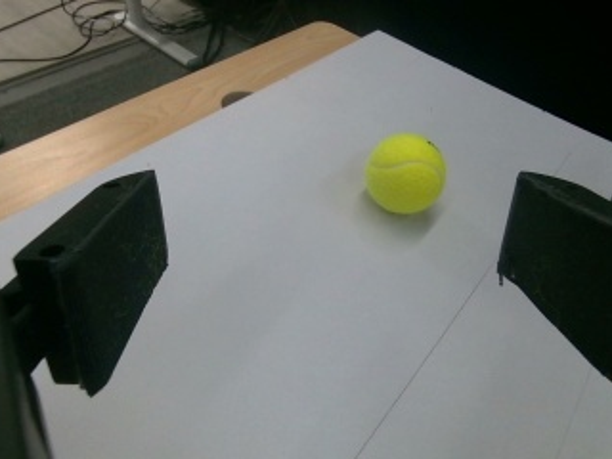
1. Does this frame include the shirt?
No.
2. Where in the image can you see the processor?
Not in frame.
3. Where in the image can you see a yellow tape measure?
No yellow tape measure visible.
